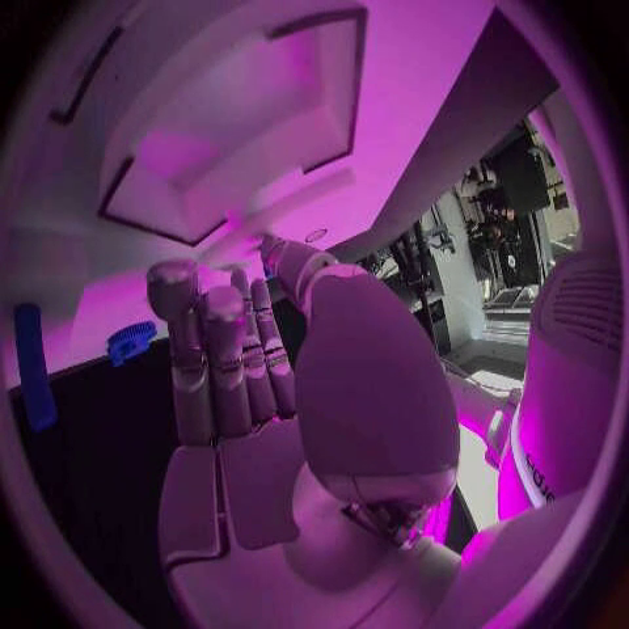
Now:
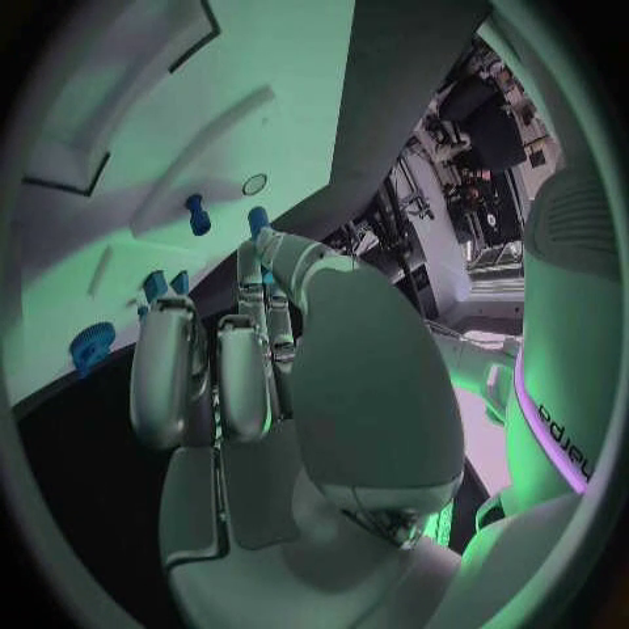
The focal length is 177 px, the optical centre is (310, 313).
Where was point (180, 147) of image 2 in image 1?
[265, 204]
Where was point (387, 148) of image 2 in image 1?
[426, 202]
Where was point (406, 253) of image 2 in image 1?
[428, 291]
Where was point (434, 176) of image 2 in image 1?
[458, 210]
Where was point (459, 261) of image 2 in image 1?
[476, 298]
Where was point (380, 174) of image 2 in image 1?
[415, 218]
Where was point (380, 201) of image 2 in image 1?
[409, 239]
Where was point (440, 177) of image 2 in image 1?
[465, 212]
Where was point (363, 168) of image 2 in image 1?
[401, 216]
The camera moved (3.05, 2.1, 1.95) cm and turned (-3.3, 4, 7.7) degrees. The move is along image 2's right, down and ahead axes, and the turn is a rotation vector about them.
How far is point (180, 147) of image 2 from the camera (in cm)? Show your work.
Match in image 1: (265, 204)
Lens distortion: too large to triangulate
Depth ≈ 5.9 cm
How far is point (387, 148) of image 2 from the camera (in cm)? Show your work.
Match in image 1: (426, 202)
Lens distortion: too large to triangulate
Depth ≈ 20.3 cm
